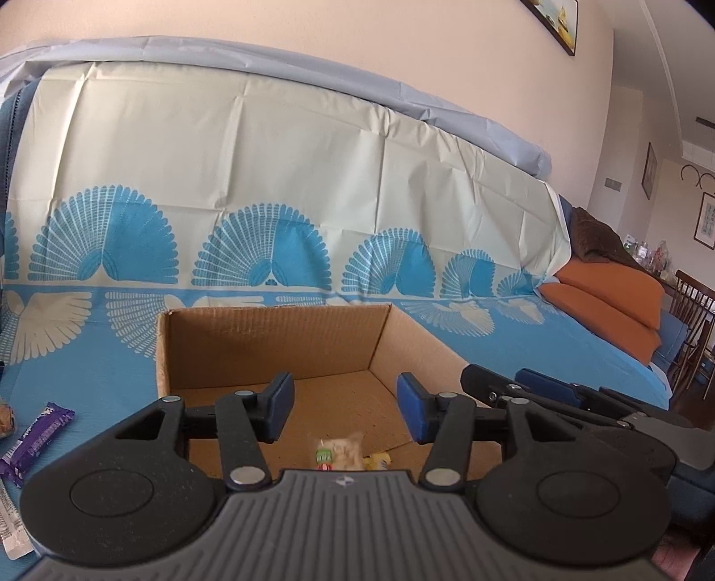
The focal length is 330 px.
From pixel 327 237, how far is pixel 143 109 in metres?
0.43

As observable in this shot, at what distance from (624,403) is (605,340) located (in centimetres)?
99.1

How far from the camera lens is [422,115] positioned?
2.370ft

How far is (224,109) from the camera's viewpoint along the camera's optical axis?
48.3 centimetres

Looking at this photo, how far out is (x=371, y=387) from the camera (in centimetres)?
42.1

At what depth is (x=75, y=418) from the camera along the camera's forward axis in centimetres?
25.3

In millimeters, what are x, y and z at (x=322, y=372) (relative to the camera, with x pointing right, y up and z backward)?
(-32, -92, -414)

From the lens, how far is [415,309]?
2.426ft

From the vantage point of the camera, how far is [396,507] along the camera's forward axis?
5.2 cm

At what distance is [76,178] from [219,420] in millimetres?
541

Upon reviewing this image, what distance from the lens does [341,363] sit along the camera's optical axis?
422mm

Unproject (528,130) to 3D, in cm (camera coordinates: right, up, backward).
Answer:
(74.5, 69.2, -109.2)

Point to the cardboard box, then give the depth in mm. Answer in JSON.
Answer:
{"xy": [267, 344], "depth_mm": 353}

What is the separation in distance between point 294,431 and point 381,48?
90.8 centimetres

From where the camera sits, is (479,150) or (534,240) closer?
(479,150)

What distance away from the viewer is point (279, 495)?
0.05m

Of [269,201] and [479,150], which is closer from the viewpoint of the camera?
[269,201]

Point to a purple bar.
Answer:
[38,436]
